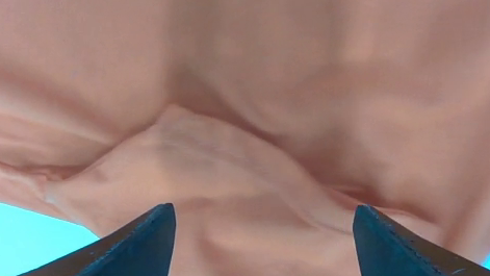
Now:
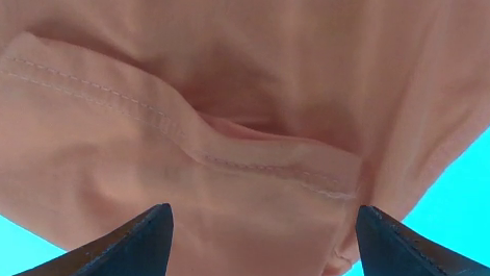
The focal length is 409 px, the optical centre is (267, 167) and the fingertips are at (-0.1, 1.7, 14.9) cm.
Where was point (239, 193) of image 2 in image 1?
[333, 248]
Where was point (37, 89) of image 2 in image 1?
[177, 150]
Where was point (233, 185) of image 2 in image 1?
[329, 241]
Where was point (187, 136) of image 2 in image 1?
[295, 197]
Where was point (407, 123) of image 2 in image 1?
[483, 204]
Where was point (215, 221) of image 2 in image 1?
[310, 271]
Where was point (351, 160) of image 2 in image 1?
[431, 229]
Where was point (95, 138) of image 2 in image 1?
[216, 194]
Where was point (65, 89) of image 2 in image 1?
[200, 152]
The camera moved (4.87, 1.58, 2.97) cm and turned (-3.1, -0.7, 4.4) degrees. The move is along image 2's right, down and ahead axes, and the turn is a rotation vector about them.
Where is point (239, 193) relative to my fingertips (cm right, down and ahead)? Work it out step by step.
Same point in image 1: (333, 248)
Lens distortion: small
Corrected for the turn = (333, 248) rotated by (3.1, 0.7, -4.4) degrees = (343, 220)
Parallax in x = 343 − 239 = 104 px
Pixels from centre = 343 − 267 = 76 px
Depth = (focal length × move right − pixels from centre × move ahead) ÷ parallax = (409 × 4.87 − 76 × 2.97) ÷ 104 = (1991.83 − 225.72) ÷ 104 = 1766.11 ÷ 104 = 17.0 cm
Right of the camera = (x − centre x) × depth ÷ focal length = (239 − 267) × 17.0 ÷ 409 = -1.2 cm
Down from the camera = (y − centre y) × depth ÷ focal length = (193 − 167) × 17.0 ÷ 409 = 1.1 cm
Offset = (right, down, depth) − fingertips = (-1.2, 1.1, 17.0) − (-0.1, 1.7, 14.9) = (-1.1, -0.6, 2.1) cm
Would closing now pinch that exact spot? no
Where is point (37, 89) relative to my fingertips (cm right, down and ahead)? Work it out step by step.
Same point in image 1: (177, 150)
Lens distortion: small
Corrected for the turn = (177, 150) rotated by (3.1, 0.7, -4.4) degrees = (180, 135)
Parallax in x = 180 − 37 = 143 px
Pixels from centre = 180 − 267 = -87 px
Depth = (focal length × move right − pixels from centre × move ahead) ÷ parallax = (409 × 4.87 − (-87) × 2.97) ÷ 143 = (1991.83 − (-258.39)) ÷ 143 = 2250.22 ÷ 143 = 15.7 cm
Right of the camera = (x − centre x) × depth ÷ focal length = (37 − 267) × 15.7 ÷ 409 = -8.8 cm
Down from the camera = (y − centre y) × depth ÷ focal length = (89 − 167) × 15.7 ÷ 409 = -3.0 cm
Offset = (right, down, depth) − fingertips = (-8.8, -3.0, 15.7) − (-0.1, 1.7, 14.9) = (-8.7, -4.7, 0.8) cm
Would closing now pinch that exact spot? no
